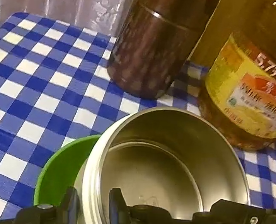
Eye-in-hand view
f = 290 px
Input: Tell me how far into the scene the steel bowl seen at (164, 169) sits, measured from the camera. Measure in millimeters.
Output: 211 mm.
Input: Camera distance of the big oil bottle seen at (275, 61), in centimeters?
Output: 34.8 cm.
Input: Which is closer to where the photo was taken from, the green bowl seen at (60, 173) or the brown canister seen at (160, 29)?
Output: The green bowl.
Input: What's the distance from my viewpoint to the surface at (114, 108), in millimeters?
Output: 414 mm.
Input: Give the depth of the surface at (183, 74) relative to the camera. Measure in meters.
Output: 0.550 m.
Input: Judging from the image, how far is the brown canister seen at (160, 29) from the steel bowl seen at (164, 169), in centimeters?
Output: 23.2 cm.
